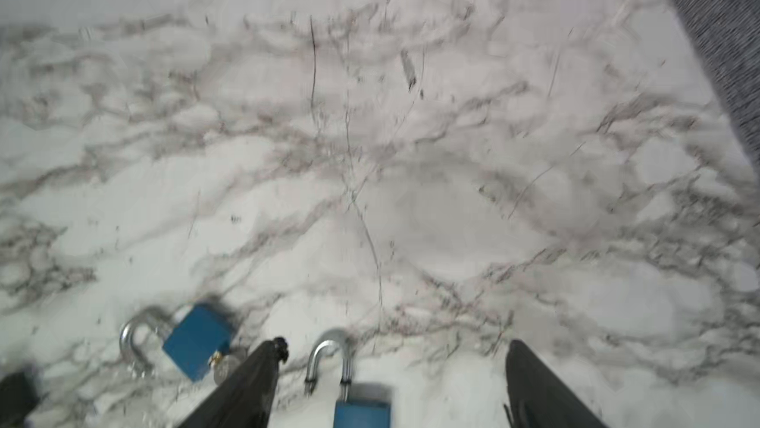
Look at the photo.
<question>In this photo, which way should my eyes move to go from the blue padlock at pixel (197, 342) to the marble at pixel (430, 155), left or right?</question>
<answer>Right.</answer>
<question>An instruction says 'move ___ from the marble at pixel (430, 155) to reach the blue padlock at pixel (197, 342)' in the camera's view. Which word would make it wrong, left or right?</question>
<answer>Right.</answer>
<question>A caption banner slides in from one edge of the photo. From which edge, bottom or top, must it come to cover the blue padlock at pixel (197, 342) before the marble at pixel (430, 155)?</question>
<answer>Bottom.</answer>
